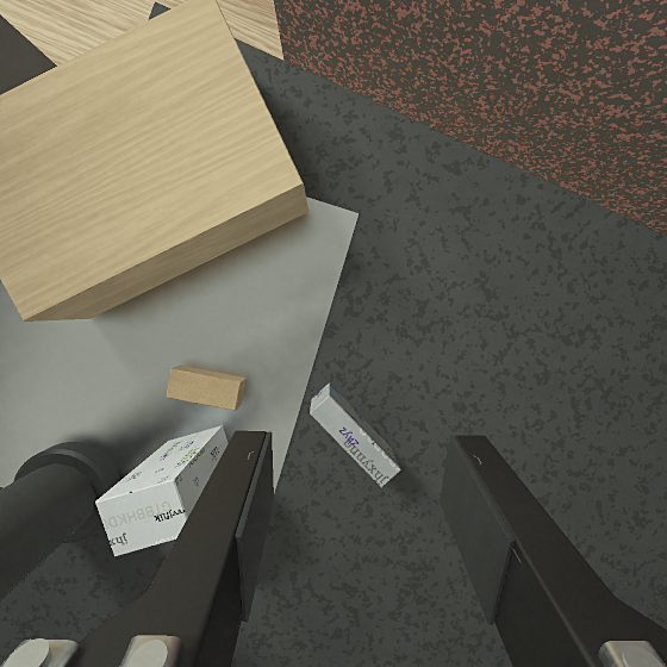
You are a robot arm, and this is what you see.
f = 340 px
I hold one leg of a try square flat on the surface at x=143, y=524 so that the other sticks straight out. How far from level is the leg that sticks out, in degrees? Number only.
90

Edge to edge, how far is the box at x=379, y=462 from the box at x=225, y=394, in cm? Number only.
6.5

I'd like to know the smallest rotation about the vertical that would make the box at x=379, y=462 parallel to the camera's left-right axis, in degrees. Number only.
47

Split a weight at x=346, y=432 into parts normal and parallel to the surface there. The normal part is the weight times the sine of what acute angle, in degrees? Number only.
90

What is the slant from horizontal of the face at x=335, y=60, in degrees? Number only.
90

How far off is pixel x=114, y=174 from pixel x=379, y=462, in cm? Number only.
29.8

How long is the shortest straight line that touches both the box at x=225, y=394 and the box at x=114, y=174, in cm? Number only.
7.5

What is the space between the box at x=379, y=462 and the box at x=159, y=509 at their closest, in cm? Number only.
9.0

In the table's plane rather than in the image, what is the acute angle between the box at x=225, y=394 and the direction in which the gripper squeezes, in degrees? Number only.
10

